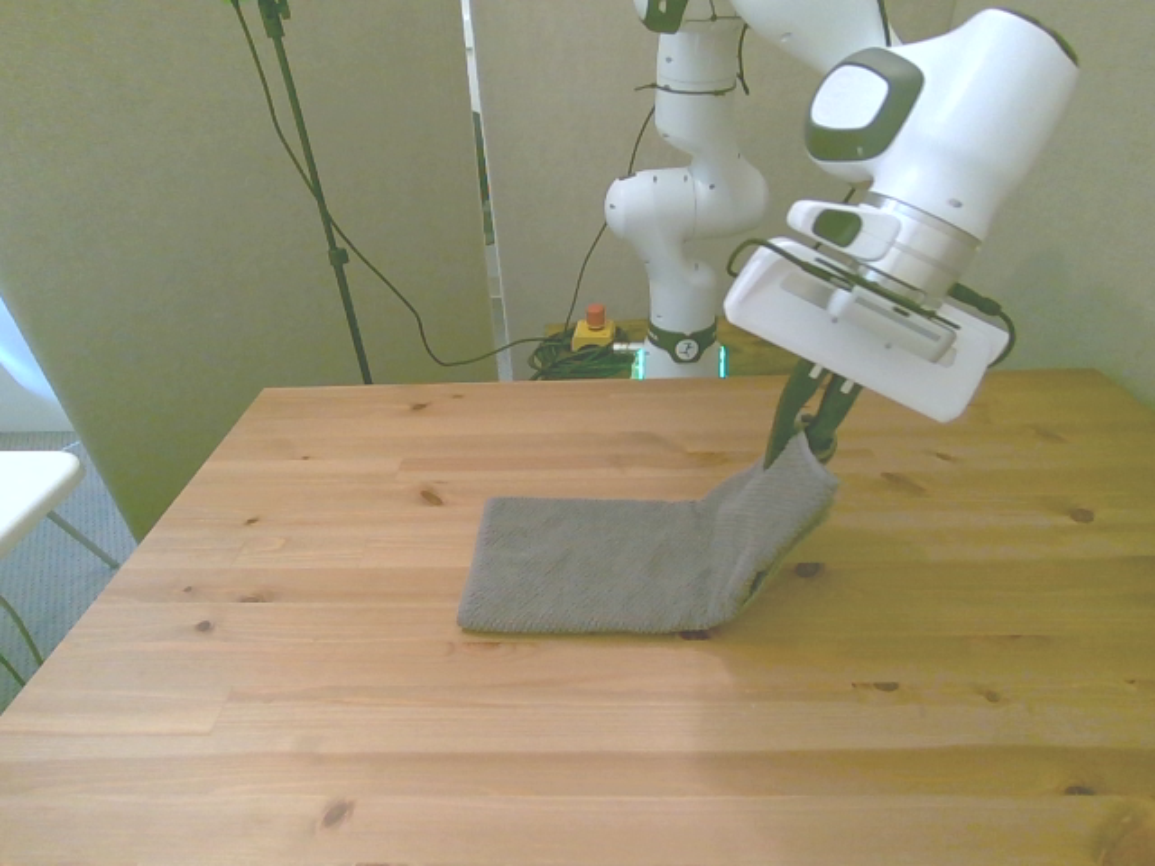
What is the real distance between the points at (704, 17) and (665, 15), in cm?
4.7
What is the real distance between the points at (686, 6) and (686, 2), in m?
0.004
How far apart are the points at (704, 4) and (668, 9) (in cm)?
4.1
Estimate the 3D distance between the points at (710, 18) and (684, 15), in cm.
3.1
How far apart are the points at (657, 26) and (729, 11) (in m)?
0.082
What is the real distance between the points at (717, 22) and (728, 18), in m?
0.013
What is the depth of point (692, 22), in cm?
82.1
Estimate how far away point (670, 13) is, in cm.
80.2
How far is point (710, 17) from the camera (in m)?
0.813
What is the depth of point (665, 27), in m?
0.829
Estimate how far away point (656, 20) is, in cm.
81.5
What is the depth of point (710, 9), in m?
0.803
